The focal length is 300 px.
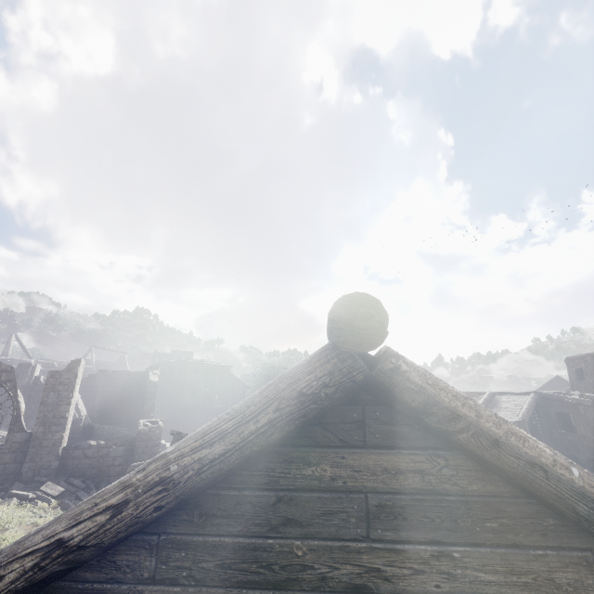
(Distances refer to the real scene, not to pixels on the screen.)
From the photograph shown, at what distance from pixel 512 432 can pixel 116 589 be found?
2.97 m

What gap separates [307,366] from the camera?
85.6 inches

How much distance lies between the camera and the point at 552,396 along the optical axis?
16656mm

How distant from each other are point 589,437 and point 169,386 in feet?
132

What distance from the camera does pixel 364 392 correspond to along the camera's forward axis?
229 centimetres

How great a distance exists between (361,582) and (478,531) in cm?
88

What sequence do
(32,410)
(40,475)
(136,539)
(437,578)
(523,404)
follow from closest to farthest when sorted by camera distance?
(437,578) < (136,539) < (40,475) < (523,404) < (32,410)

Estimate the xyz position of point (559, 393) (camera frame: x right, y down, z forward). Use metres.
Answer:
(16.06, 5.88, 18.19)

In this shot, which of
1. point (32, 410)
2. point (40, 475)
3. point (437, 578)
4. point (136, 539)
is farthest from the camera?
point (32, 410)

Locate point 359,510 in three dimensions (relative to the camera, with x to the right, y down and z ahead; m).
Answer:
(0.45, 1.52, 2.12)

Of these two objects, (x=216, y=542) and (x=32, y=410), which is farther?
(x=32, y=410)

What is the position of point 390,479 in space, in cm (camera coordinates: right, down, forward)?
(68, 132, 215)

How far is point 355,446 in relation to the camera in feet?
7.25

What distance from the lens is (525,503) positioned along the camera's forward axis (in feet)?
6.81

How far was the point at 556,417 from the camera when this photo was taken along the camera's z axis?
16.4 metres

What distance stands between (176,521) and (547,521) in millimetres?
2599

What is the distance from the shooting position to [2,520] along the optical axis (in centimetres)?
1077

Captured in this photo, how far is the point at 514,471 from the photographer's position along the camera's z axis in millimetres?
2020

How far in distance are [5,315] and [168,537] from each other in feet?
317

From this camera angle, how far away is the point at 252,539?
2105mm

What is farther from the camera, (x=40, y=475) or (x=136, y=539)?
(x=40, y=475)

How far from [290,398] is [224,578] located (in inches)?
51.8

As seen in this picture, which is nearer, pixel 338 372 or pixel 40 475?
pixel 338 372
